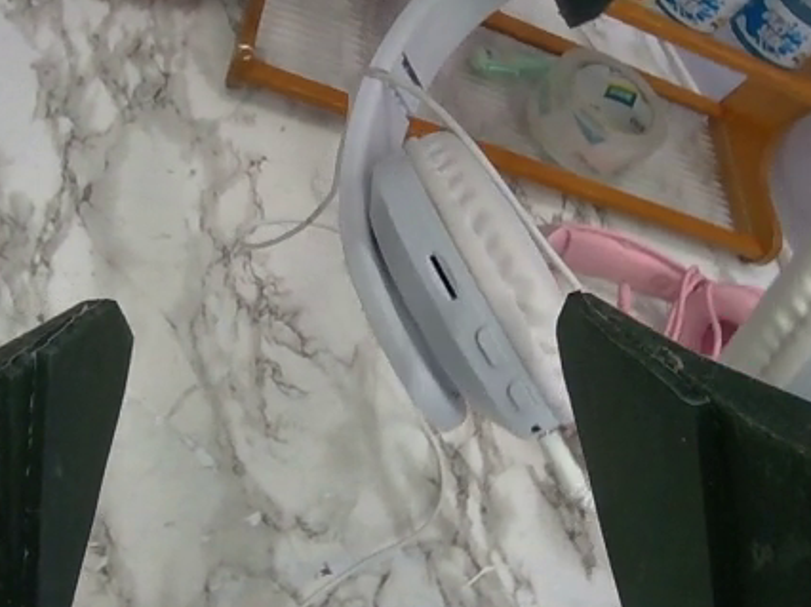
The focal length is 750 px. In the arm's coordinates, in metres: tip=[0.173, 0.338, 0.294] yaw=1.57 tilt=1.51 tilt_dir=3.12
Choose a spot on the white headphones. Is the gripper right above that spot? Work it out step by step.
White headphones: at (459, 290)
Where the gripper would land: (126, 573)
Error right in the image ≈ 0.037 m
Error up in the image ≈ 0.021 m
Image right, in the arm's axes = (cos(yaw), sin(yaw)) = (cos(1.57), sin(1.57)) = (0.001, 1.000)
Image up, in the arm's axes = (-sin(yaw), cos(yaw)) = (-1.000, 0.001)
Move = error right × image right + error up × image up = 0.037 × (0.001, 1.000) + 0.021 × (-1.000, 0.001) = (-0.021, 0.037) m
Target = tip + move = (0.173, 0.338) + (-0.021, 0.037) = (0.152, 0.375) m
Length of the move = √((-0.021)² + 0.037²) = 0.043 m
Lined up (within 0.02 m)? 0.043 ≥ 0.02, so no
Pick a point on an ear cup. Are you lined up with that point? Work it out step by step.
Ear cup: at (501, 255)
Where the gripper would land: (126, 573)
Error right in the image ≈ 0.045 m
Error up in the image ≈ 0.029 m
Image right, in the arm's axes = (cos(yaw), sin(yaw)) = (cos(1.57), sin(1.57)) = (0.001, 1.000)
Image up, in the arm's axes = (-sin(yaw), cos(yaw)) = (-1.000, 0.001)
Move = error right × image right + error up × image up = 0.045 × (0.001, 1.000) + 0.029 × (-1.000, 0.001) = (-0.029, 0.045) m
Target = tip + move = (0.173, 0.338) + (-0.029, 0.045) = (0.144, 0.383) m
Length of the move = √((-0.029)² + 0.045²) = 0.054 m
Lined up (within 0.02 m)? 0.054 ≥ 0.02, so no
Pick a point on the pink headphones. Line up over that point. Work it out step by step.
Pink headphones: at (709, 313)
Where the gripper would land: (126, 573)
Error right in the image ≈ 0.339 m
Error up in the image ≈ 0.170 m
Image right, in the arm's axes = (cos(yaw), sin(yaw)) = (cos(1.57), sin(1.57)) = (0.001, 1.000)
Image up, in the arm's axes = (-sin(yaw), cos(yaw)) = (-1.000, 0.001)
Move = error right × image right + error up × image up = 0.339 × (0.001, 1.000) + 0.170 × (-1.000, 0.001) = (-0.170, 0.339) m
Target = tip + move = (0.173, 0.338) + (-0.170, 0.339) = (0.003, 0.677) m
Length of the move = √((-0.170)² + 0.339²) = 0.379 m
Lined up before moving (within 0.02 m)? 0.379 ≥ 0.02, so no
